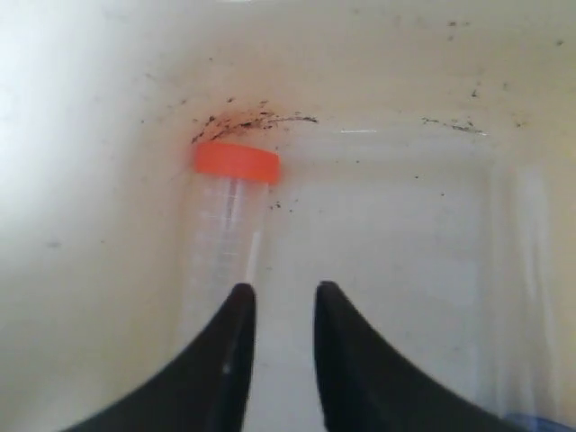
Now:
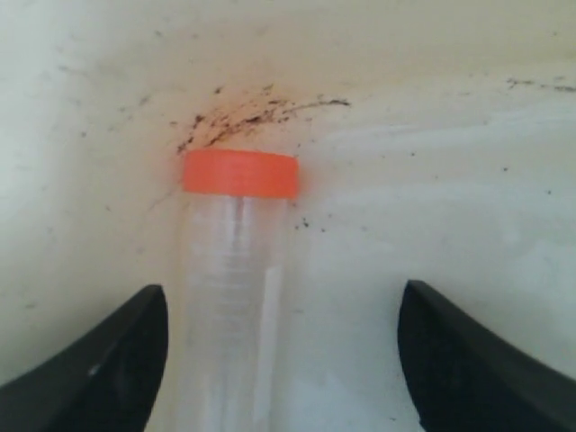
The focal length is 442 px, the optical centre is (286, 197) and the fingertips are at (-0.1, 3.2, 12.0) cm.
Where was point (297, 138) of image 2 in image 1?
[276, 142]
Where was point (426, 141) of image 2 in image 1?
[367, 153]
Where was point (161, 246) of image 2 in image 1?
[173, 211]
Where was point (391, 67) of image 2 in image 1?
[346, 102]
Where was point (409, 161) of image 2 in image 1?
[354, 167]
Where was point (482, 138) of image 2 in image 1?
[404, 155]
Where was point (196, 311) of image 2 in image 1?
[199, 260]
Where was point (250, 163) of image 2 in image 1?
[246, 155]
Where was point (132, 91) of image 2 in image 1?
[178, 94]
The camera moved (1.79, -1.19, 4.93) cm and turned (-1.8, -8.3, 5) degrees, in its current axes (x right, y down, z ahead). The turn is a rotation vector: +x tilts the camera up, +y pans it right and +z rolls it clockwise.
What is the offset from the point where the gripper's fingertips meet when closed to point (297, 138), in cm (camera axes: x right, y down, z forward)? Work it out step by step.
In image 1: (276, 142)
Lens distortion: small
With the camera's turn undone = (276, 142) rotated by (1.8, 8.3, -5) degrees = (335, 126)
Disparity in x = 335 - 297 = 38 px
Pixels from centre = 335 - 286 = 49 px
Depth = (focal length * move right - pixels from centre * move ahead) / disparity = (442 * 1.79 - 49 * 4.93) / 38 = (791.18 - 241.57) / 38 = 549.61 / 38 = 14.5 cm
Right of the camera = (x - centre x) * depth / focal length = (297 - 286) * 14.5 / 442 = 0.4 cm
Down from the camera = (y - centre y) * depth / focal length = (138 - 197) * 14.5 / 442 = -1.9 cm
From the fingertips = (right, down, depth) - fingertips = (0.4, -1.9, 14.5) - (-0.1, 3.2, 12.0) = (0.5, -5.1, 2.5) cm
Would the fingertips close on that exact spot? no
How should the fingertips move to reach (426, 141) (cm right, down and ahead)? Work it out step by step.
In image 1: (367, 153)
Lens distortion: small
With the camera's turn undone = (367, 153) rotated by (1.8, 8.3, -5) degrees = (431, 127)
Disparity in y = 127 - 141 = -14 px
Pixels from centre = 127 - 197 = -70 px
Depth = (focal length * move down - pixels from centre * move ahead) / disparity = (442 * (-1.19) - (-70) * 4.93) / (-14) = (-525.98 - (-345.1)) / (-14) = -180.88 / (-14) = 12.9 cm
Right of the camera = (x - centre x) * depth / focal length = (426 - 286) * 12.9 / 442 = 4.1 cm
Down from the camera = (y - centre y) * depth / focal length = (141 - 197) * 12.9 / 442 = -1.6 cm
From the fingertips = (right, down, depth) - fingertips = (4.1, -1.6, 12.9) - (-0.1, 3.2, 12.0) = (4.2, -4.8, 0.9) cm
Would the fingertips close on that exact spot? no
